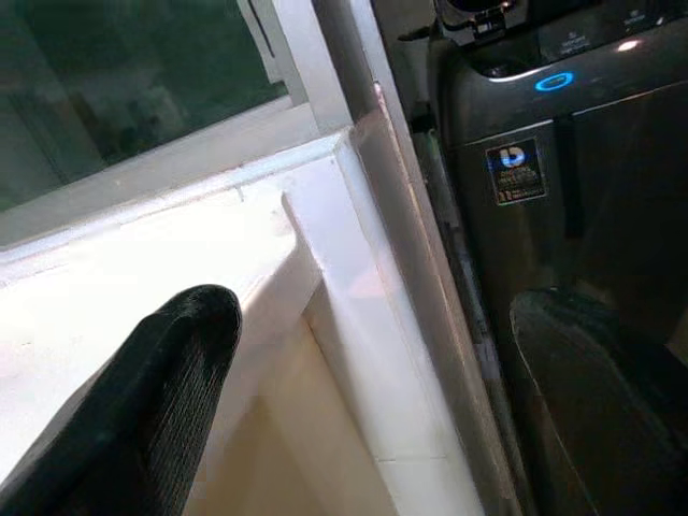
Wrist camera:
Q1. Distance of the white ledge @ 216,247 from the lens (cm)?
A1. 31.1 centimeters

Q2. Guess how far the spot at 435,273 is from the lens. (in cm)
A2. 42.3 centimeters

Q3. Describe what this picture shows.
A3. Two dark gripper fingers reach in from the bottom in front of a white ledge below a window, with a dark machine standing to the right.

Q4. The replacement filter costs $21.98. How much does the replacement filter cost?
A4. The replacement filter costs $21.98.

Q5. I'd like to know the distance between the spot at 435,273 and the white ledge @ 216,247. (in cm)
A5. 21.2 centimeters

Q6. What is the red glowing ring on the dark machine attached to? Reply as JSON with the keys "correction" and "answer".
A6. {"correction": "The glowing ring is blue, not red.", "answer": "It is on the upper front of the dark machine."}

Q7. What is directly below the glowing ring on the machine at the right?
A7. A small square sticker is on the machine's dark front below the glowing ring.

